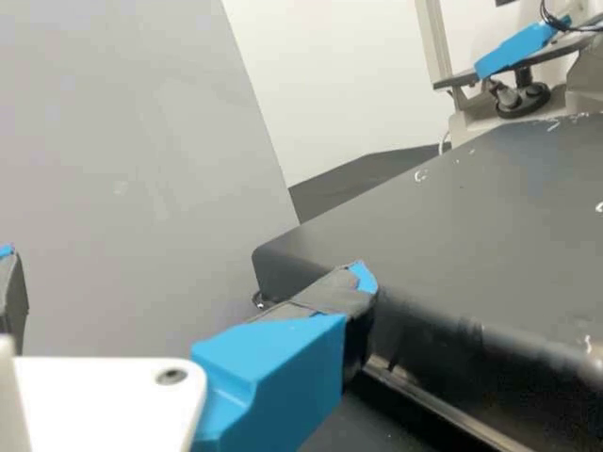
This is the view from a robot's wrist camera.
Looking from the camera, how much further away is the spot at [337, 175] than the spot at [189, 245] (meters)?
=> ~0.732m
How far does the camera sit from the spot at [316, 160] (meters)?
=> ~1.165m
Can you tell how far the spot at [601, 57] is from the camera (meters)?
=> ~0.496m
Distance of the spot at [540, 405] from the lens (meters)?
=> ~0.150m
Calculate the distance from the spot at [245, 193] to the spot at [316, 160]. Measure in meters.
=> ~0.830m
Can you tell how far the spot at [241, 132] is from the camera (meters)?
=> ~0.353m
